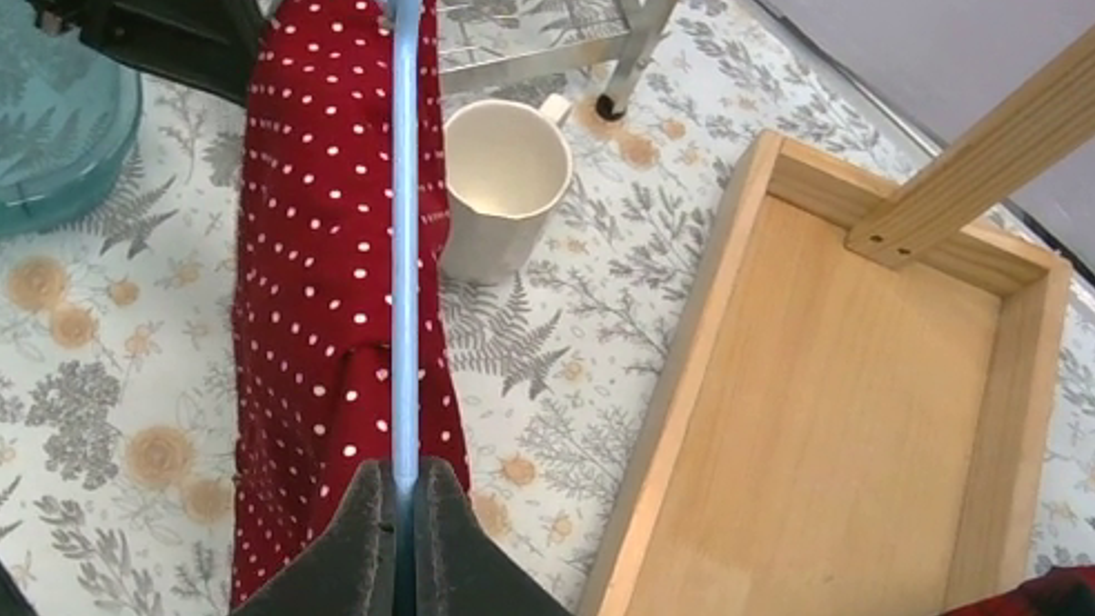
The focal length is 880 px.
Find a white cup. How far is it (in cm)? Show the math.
Pixel: (510, 156)
Opposite edges: (504, 279), (510, 104)
Size in pixels = sqrt((510 - 504)**2 + (279 - 104)**2) = 175 px
True size ~ 11.4 cm
Depth = focal length * true size / size in pixels = 880 * 11.4 / 175 = 57.3 cm
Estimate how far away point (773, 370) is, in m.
0.61
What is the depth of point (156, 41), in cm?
36.2
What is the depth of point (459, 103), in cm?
65.9
